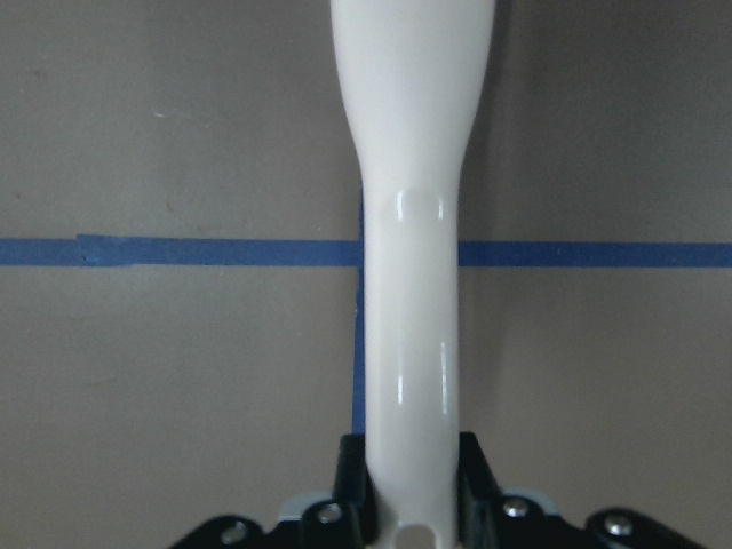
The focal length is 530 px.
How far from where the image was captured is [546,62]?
0.18 meters

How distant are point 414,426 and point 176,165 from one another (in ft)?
0.38

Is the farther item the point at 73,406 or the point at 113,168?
the point at 73,406

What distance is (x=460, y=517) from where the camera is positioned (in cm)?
14.2

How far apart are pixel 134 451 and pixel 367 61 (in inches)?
6.96

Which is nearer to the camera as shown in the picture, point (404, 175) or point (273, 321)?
point (404, 175)

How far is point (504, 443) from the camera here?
0.23m

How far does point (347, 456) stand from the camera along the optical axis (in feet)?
0.47

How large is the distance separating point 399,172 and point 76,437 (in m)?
0.17

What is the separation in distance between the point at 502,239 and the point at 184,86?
122 millimetres

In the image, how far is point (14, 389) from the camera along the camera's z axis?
0.654ft

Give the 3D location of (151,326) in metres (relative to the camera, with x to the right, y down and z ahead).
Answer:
(-0.082, 0.021, 0.196)

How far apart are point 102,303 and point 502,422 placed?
0.17 metres

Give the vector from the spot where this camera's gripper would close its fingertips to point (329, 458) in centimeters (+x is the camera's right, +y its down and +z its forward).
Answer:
(-2.9, 1.8, 6.2)

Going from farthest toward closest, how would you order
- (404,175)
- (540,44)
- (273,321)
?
(273,321) → (540,44) → (404,175)

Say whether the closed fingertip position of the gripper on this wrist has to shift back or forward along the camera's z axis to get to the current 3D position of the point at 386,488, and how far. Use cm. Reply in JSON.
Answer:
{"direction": "back", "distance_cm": 2.8}

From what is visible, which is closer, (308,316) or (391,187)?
(391,187)

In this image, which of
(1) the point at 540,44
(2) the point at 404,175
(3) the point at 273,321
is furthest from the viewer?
(3) the point at 273,321

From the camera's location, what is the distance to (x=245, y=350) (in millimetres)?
202

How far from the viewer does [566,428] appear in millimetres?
227

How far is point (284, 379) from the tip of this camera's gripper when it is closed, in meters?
0.07

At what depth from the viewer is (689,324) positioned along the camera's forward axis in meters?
0.22

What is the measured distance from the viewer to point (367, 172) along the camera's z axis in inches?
5.44

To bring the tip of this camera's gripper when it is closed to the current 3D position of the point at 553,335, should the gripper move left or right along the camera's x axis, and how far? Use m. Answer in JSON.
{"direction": "right", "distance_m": 0.061}

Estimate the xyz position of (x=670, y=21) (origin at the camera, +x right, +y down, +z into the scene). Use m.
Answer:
(0.100, -0.084, 0.177)

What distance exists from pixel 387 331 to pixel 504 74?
0.331 feet

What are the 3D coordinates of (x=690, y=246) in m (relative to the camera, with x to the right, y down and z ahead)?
(0.123, -0.009, 0.204)
